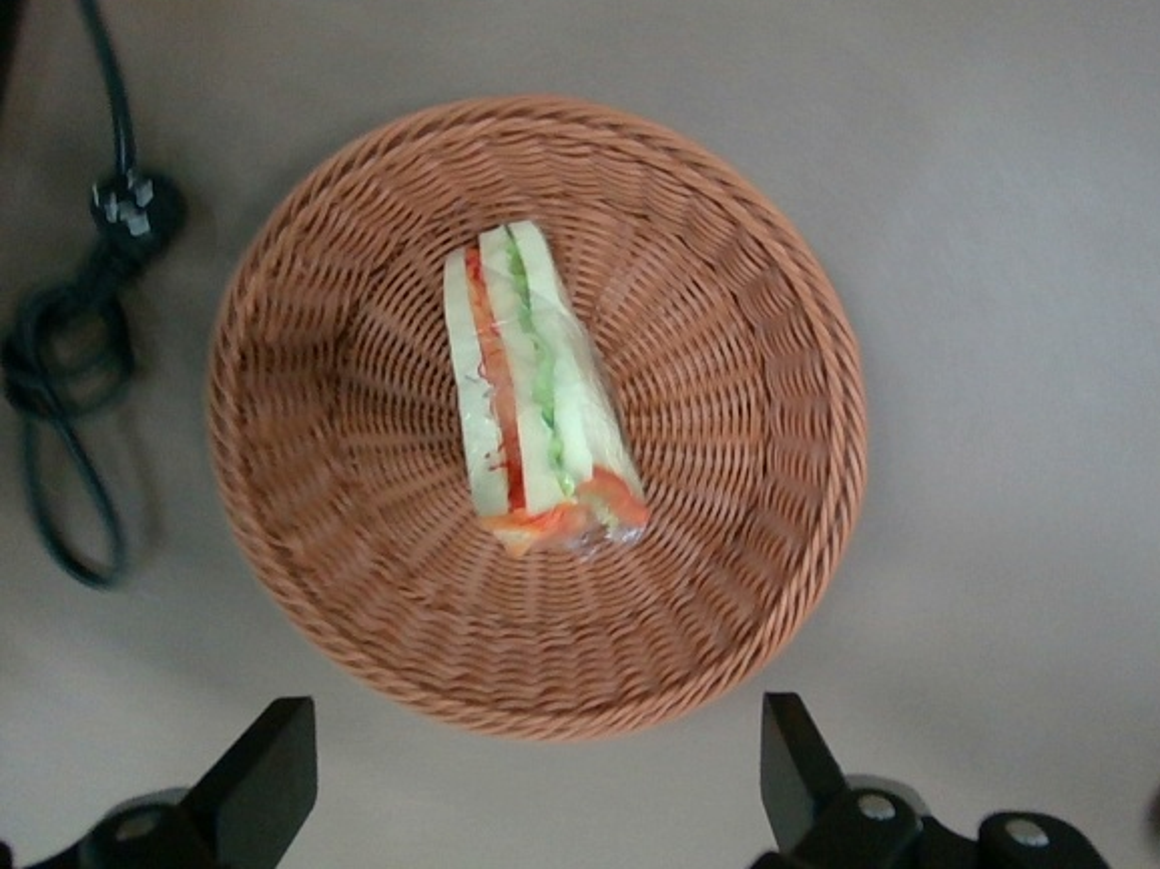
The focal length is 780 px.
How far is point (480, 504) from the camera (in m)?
0.27
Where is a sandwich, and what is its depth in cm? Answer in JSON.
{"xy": [538, 398], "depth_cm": 28.8}
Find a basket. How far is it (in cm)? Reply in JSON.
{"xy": [741, 510], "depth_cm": 38.6}
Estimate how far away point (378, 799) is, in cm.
44.9
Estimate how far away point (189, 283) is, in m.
0.39
